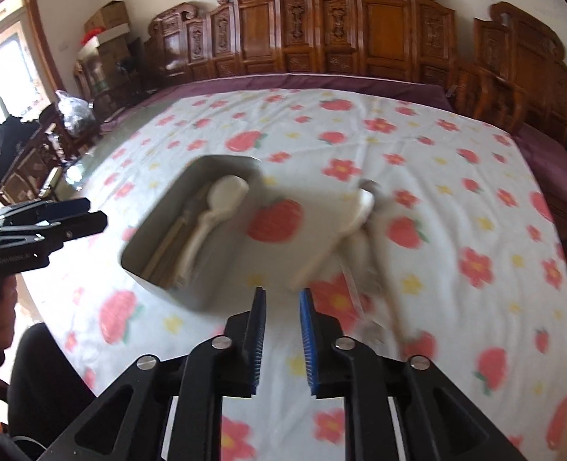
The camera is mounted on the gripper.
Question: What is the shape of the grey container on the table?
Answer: The grey container is rectangular with rounded corners.

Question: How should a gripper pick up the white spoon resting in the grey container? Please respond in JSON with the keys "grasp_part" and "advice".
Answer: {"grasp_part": "handle", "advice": "Close the gripper gently around the handle and lift straight up to avoid striking the container."}

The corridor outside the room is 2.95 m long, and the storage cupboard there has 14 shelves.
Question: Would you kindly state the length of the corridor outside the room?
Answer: 2.95 m

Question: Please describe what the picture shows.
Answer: The picture shows a table covered with a patterned white cloth, on which a grey container and several utensils rest, with black grippers in view and carved wooden seating in the background.

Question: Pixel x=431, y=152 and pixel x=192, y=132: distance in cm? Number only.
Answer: 52.6

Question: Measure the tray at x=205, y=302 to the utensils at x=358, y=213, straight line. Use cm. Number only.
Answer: 20.9

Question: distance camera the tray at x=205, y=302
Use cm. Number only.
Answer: 24.4

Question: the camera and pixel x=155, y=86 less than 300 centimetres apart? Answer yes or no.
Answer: Yes

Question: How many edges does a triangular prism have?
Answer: Nine edges

